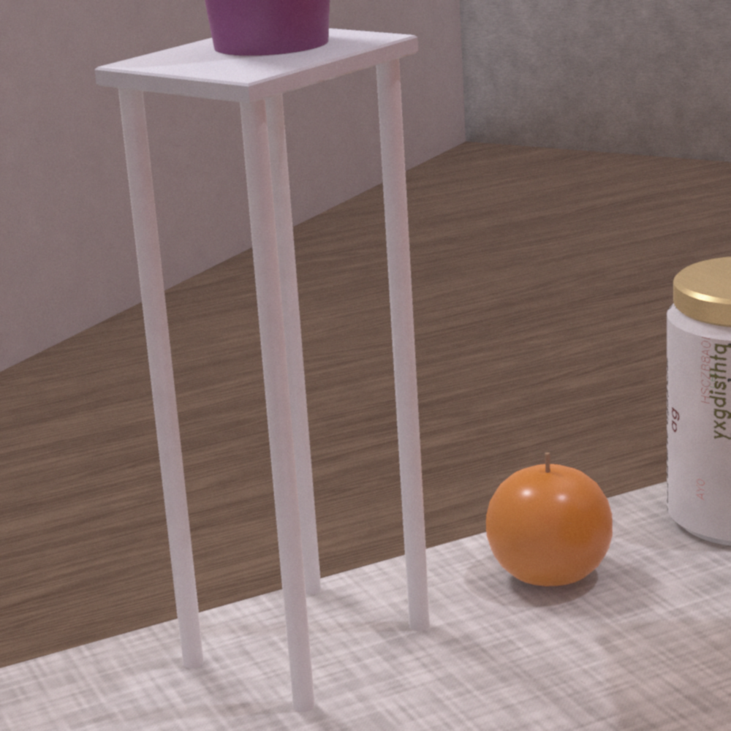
<question>In this picture, how far from the camera is the spot at (414, 189)?</question>
<answer>4374 millimetres.</answer>
<question>Given the spot at (664, 457) and the spot at (292, 609), return the one closer to the camera.</question>
<answer>The spot at (292, 609).</answer>
<question>Would you say the spot at (479, 510) or the spot at (310, 487) is farther from the camera?</question>
<answer>The spot at (479, 510).</answer>
<question>I want to know how far the spot at (409, 341) is from the camera.</question>
<answer>801 millimetres.</answer>
<question>how far is the spot at (414, 189) from the spot at (479, 510) in real life</question>
<answer>1875 millimetres.</answer>
<question>I want to know how far the spot at (664, 457) is from the spot at (609, 509).</question>
<answer>1915 millimetres.</answer>
